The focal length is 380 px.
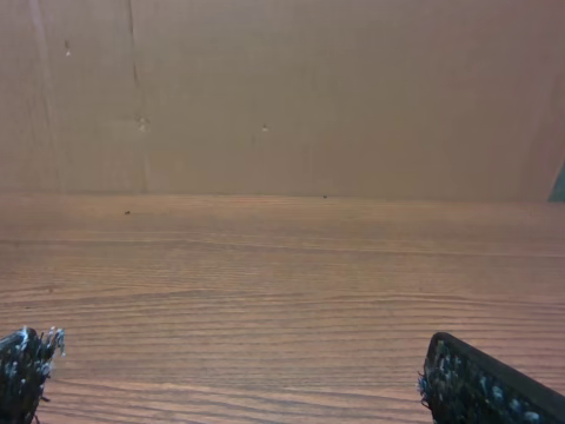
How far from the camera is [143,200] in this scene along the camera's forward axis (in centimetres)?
59.7

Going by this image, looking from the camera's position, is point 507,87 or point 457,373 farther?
point 507,87

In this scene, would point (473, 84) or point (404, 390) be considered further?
point (473, 84)

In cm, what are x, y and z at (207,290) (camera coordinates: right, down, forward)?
(-8.1, 8.4, 40.3)

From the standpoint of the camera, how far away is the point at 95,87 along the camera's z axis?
0.550 meters

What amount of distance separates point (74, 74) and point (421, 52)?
0.508m

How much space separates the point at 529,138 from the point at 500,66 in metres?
0.125

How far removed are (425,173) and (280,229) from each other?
267mm

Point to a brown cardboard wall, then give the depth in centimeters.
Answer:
(246,95), 57.1 centimeters

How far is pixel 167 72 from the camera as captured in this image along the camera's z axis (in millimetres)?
549

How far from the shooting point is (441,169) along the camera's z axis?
2.091ft

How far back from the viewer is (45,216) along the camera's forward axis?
20.84 inches

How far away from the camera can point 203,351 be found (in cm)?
32.7

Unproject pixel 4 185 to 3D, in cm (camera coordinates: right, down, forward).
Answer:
(-47.7, -4.5, 60.3)

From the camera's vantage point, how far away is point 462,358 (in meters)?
0.085

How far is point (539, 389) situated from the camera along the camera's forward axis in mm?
70

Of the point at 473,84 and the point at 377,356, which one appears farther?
the point at 473,84

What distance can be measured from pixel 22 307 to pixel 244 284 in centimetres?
22.7
